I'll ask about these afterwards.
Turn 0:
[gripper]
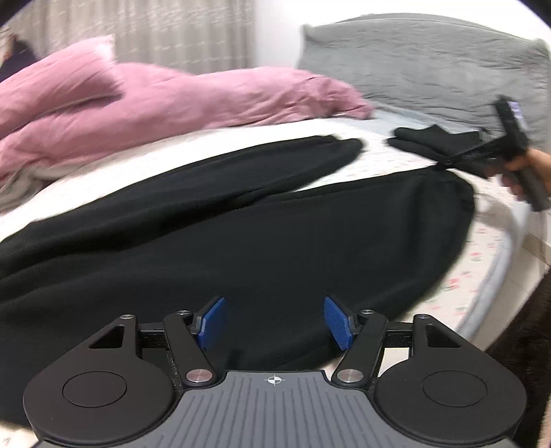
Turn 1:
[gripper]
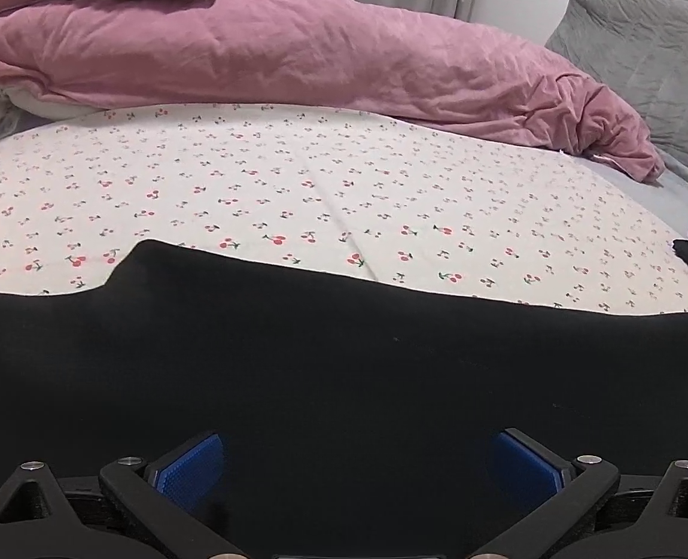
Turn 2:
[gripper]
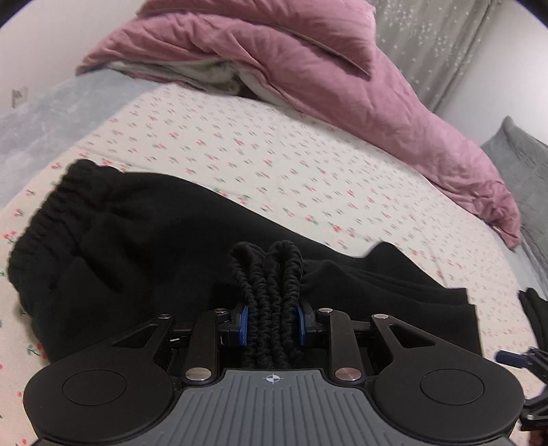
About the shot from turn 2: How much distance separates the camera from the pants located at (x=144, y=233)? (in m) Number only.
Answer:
0.144
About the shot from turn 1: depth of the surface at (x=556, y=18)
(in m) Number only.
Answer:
1.679
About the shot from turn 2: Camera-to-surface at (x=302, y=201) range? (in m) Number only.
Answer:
0.348
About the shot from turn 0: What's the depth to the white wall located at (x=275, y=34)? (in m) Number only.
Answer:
1.903
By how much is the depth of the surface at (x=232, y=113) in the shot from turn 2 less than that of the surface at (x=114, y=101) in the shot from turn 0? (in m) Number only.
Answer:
0.075
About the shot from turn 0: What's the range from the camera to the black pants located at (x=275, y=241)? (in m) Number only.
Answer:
0.263
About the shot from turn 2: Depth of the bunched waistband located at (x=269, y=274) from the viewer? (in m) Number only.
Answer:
0.125
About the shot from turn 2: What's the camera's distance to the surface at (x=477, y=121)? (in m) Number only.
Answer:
1.571
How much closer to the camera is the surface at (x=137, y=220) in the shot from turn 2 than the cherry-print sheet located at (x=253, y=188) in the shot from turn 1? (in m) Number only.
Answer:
0.276
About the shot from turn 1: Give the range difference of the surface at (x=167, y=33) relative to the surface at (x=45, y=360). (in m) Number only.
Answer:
0.353
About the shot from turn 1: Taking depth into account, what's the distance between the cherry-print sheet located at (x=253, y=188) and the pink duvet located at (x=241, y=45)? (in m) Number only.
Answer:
0.302
